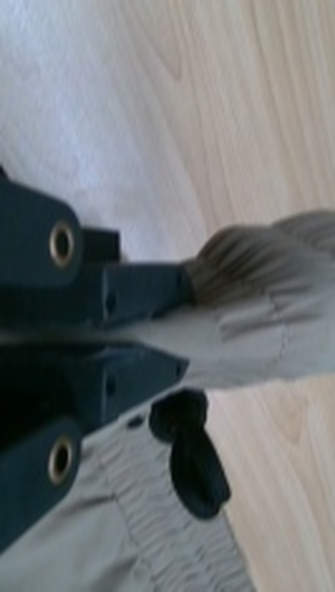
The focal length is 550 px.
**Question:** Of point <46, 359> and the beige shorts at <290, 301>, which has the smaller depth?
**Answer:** point <46, 359>

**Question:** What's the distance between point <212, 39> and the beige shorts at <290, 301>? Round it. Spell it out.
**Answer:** seven inches

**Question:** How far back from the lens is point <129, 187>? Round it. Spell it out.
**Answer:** nine inches

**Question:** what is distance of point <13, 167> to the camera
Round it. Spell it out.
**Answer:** eight inches

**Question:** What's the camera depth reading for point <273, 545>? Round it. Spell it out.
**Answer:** fourteen inches

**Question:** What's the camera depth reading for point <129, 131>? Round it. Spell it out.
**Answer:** nine inches

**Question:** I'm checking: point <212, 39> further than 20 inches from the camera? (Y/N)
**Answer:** N

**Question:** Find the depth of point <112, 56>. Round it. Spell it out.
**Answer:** nine inches

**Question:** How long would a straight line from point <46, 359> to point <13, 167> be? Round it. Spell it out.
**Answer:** six inches

